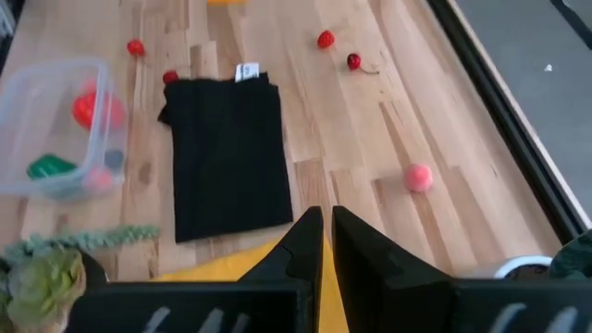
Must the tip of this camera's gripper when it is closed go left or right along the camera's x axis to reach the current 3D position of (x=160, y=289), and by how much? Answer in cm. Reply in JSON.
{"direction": "left", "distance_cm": 2.7}

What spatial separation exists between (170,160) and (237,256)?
165 mm

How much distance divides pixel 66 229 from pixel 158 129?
0.556 feet

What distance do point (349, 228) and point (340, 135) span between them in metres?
0.328

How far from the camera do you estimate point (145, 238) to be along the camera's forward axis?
1.182ft

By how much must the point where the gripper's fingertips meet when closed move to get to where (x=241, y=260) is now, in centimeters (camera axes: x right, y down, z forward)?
(-7.7, 8.5, 22.5)

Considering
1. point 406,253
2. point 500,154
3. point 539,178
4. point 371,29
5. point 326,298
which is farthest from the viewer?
point 371,29

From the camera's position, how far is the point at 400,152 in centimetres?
38.9

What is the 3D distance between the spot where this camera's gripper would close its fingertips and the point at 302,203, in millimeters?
261

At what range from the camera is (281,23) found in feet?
1.651

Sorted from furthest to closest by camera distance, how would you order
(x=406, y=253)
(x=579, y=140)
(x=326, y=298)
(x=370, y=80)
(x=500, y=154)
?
(x=579, y=140), (x=370, y=80), (x=500, y=154), (x=326, y=298), (x=406, y=253)

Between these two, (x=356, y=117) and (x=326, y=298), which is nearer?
(x=326, y=298)

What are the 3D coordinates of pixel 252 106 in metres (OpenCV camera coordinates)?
(-0.069, -0.085, 0.423)

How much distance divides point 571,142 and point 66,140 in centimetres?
175.1

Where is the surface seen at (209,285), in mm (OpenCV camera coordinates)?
(-11, 14, 36)

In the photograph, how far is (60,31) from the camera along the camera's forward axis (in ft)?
1.737

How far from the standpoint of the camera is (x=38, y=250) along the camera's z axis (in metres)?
0.293

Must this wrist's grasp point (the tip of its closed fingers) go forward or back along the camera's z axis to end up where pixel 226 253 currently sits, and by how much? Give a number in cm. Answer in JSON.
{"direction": "forward", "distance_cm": 23.9}

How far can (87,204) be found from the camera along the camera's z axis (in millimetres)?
382

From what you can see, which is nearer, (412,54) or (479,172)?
(479,172)

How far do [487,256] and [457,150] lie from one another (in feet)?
0.437

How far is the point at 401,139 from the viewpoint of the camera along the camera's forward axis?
397 mm

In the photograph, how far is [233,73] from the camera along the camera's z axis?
1.519 ft

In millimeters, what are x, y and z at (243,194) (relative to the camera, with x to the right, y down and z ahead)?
(-70, 33, 364)

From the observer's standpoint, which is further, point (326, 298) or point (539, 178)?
point (539, 178)

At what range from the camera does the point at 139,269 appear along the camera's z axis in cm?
34.5

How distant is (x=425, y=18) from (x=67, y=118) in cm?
57.5
